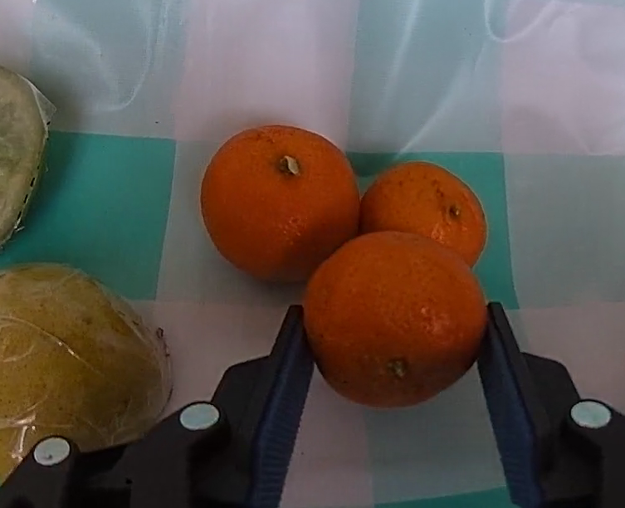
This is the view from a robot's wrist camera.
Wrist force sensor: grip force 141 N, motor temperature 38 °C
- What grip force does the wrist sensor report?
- The wrist sensor reports a grip force of 141 N.
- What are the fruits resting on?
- A checked tablecloth
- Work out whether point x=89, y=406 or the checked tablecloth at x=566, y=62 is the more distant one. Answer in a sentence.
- The checked tablecloth at x=566, y=62 sits farther back.
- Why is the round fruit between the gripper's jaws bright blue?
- It isn't blue; the fruit between the jaws is orange.
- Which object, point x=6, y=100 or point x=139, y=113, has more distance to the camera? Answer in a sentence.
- Point x=139, y=113 lies farther out.
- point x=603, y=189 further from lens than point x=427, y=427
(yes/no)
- Yes
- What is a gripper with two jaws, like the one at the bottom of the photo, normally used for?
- It is used for grasping and holding objects so they can be picked up or moved.
